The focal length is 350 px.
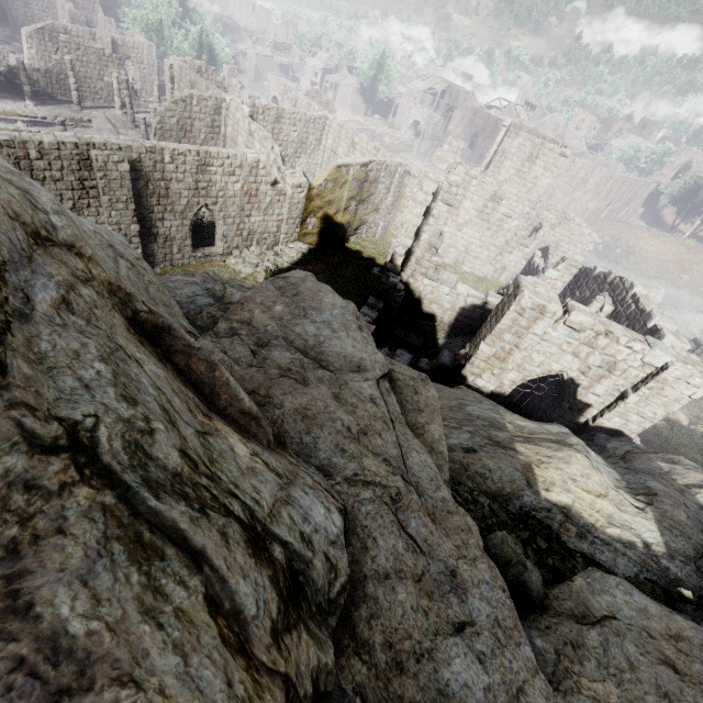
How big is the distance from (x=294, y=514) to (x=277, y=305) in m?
3.27

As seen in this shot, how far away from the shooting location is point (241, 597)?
1.47m

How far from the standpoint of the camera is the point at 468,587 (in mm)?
2812

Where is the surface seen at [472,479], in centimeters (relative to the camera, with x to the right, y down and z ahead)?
(194, 205, 562)

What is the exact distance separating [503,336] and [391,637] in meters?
10.1

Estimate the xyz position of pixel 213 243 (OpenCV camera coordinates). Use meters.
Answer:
(-9.36, -7.35, 23.88)

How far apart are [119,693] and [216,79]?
4273cm

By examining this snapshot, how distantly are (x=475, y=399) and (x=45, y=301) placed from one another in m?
8.17

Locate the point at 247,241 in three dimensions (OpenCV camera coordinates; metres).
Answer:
(-6.76, -7.19, 22.89)

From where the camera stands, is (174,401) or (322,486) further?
(322,486)

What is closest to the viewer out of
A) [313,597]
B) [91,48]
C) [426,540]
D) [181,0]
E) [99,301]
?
[313,597]

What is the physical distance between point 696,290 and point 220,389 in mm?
64528

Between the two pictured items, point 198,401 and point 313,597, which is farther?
point 198,401

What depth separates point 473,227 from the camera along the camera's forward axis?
27.8 metres

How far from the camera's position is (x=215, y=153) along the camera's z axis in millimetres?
18141

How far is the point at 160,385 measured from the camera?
2352mm

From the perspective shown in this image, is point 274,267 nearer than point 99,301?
No

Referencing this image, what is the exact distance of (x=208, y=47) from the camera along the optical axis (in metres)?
49.2

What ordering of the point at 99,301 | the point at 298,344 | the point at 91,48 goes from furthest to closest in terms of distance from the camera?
the point at 91,48 → the point at 298,344 → the point at 99,301

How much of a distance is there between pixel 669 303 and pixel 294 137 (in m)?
48.1

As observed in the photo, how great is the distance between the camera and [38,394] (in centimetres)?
150

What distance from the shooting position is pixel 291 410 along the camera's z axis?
3.54m

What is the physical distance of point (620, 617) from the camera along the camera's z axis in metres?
3.84
